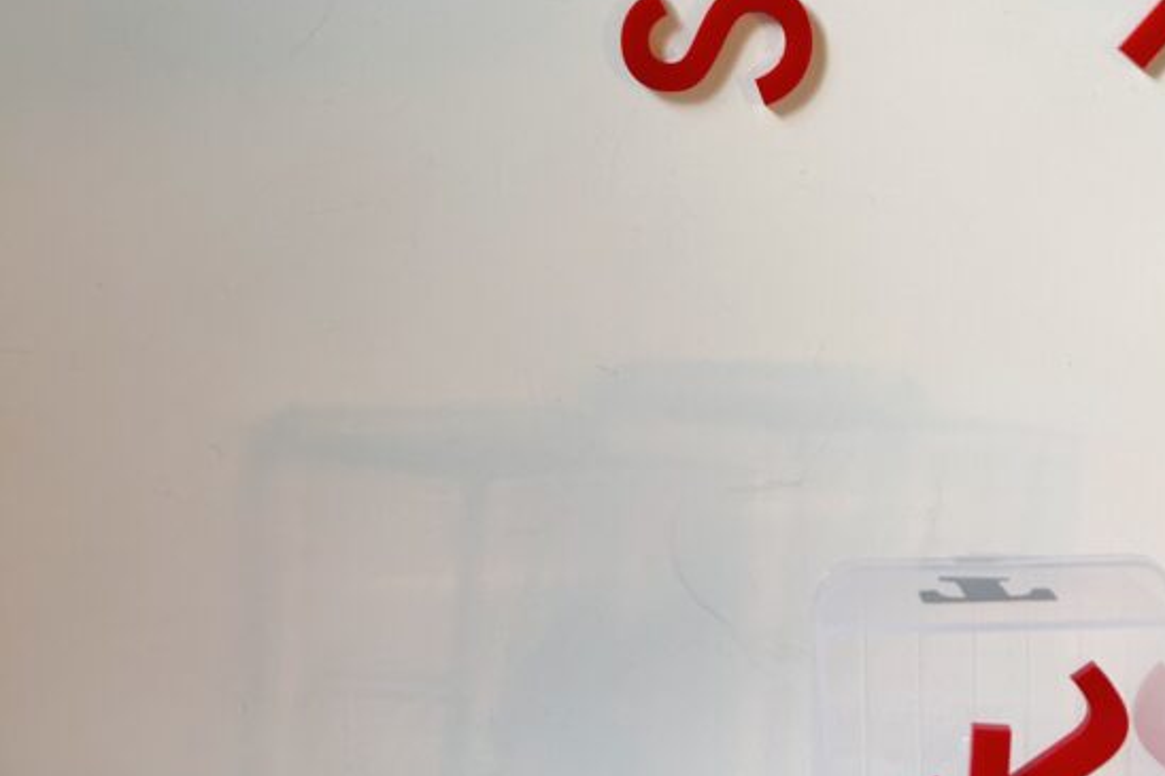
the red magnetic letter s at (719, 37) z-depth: 40.7 cm.
